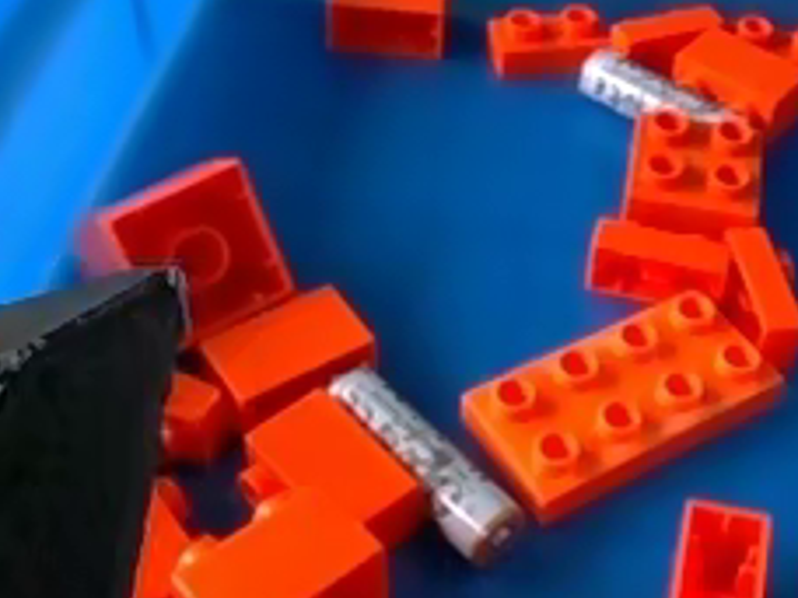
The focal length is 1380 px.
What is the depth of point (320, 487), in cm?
23.6
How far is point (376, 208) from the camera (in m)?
0.308
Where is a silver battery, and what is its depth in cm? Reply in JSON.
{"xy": [470, 505], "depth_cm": 24.0}
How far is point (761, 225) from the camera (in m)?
0.315
